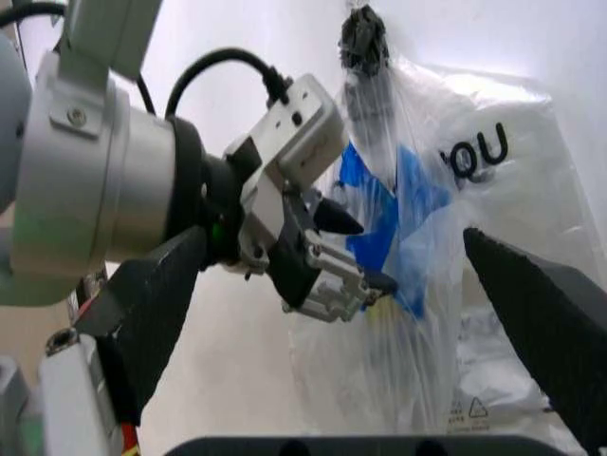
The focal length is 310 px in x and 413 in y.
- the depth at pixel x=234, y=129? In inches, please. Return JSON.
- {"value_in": 21.0}
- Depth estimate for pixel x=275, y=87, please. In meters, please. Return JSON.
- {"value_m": 0.193}
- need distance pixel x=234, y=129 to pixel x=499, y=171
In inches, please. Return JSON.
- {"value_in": 15.5}
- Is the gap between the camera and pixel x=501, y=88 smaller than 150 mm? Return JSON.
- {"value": false}
